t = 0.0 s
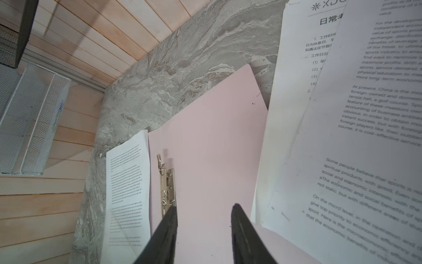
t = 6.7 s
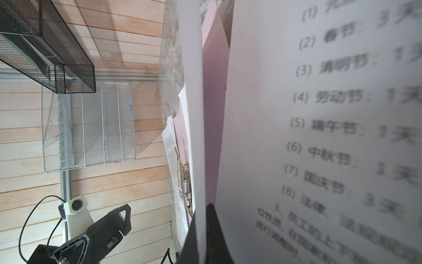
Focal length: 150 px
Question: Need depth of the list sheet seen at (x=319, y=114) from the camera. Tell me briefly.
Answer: The range from the camera to the list sheet seen at (x=319, y=114) is 0.058m.

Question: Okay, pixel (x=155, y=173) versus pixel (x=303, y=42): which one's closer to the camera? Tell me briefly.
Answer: In the depth comparison of pixel (x=155, y=173) and pixel (x=303, y=42), the closer one is pixel (x=303, y=42).

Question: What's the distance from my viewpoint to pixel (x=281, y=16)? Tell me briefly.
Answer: Pixel (x=281, y=16) has a depth from the camera of 0.070m.

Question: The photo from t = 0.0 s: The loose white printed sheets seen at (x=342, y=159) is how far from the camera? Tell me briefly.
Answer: The loose white printed sheets seen at (x=342, y=159) lies at roughly 0.155m from the camera.

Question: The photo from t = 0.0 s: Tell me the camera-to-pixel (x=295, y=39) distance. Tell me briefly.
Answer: Pixel (x=295, y=39) appears at a camera distance of 0.215m.

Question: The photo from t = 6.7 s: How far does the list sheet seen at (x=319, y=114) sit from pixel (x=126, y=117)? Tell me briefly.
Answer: The 3D distance between pixel (x=126, y=117) and the list sheet seen at (x=319, y=114) comes to 0.719m.

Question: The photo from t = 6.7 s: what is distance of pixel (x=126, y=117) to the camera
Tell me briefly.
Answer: From the lens, pixel (x=126, y=117) is about 0.665m away.

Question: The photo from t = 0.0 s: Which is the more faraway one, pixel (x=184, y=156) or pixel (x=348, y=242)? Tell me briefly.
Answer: Between pixel (x=184, y=156) and pixel (x=348, y=242), the greater distance from the camera belongs to pixel (x=184, y=156).

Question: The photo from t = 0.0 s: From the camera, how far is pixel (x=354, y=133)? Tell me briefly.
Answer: The depth of pixel (x=354, y=133) is 0.154m.

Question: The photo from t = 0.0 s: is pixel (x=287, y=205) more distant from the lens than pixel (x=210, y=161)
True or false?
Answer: false

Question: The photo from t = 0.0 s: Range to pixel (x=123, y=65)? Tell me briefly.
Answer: Pixel (x=123, y=65) is at a depth of 0.619m.

